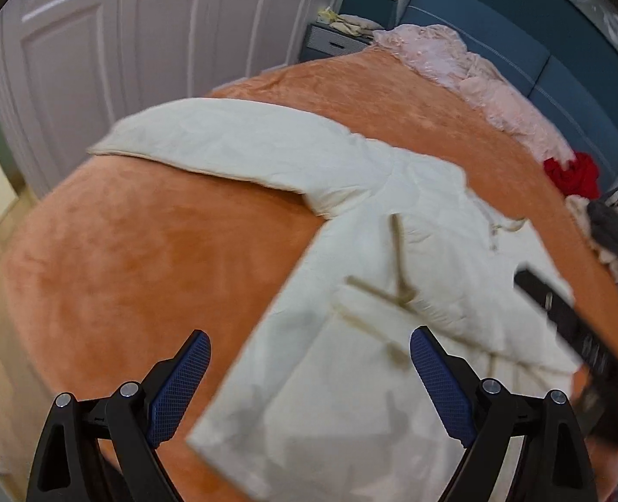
**Question:** Which of these two is further from the camera: the pink blanket @ x=476, y=73, the spot at x=490, y=364?
**Answer:** pink blanket @ x=476, y=73

**Question:** Now find how far the nightstand @ x=337, y=43 is from the orange bed @ x=146, y=255. Answer in inches.
**Answer:** 67.2

**Question:** What depth does the camera see the orange bed @ x=146, y=255 at? Answer in inches.
**Answer:** 9.0

**Question:** Which sits closer to the camera, the nightstand @ x=337, y=43 or the cream quilted jacket @ x=354, y=324, in this frame?
**Answer:** cream quilted jacket

